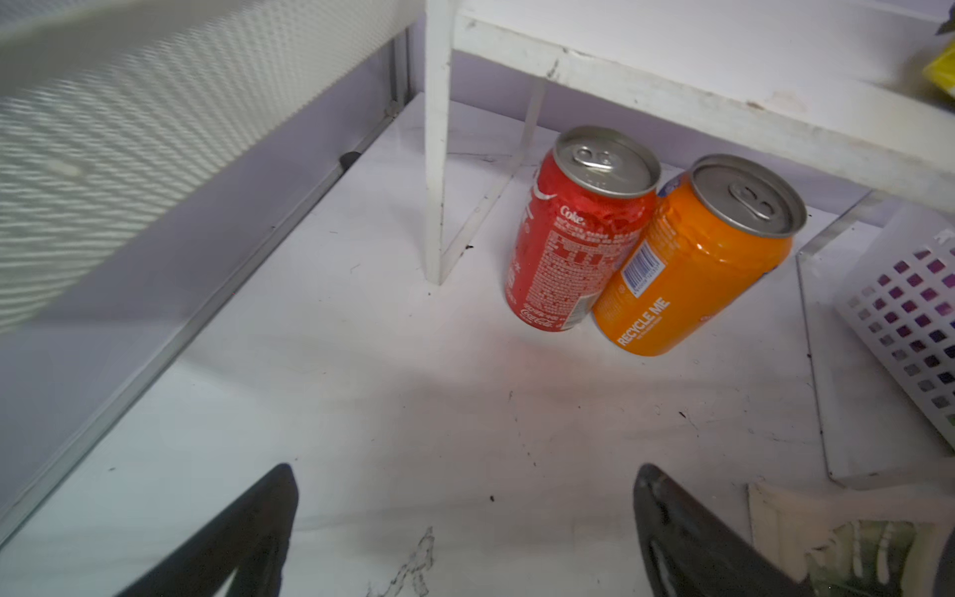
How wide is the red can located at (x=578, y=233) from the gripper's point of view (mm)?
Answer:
59
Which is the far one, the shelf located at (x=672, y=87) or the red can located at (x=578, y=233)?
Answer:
red can
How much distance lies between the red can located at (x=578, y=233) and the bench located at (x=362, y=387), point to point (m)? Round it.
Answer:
0.15
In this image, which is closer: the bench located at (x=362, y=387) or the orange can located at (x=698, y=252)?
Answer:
orange can
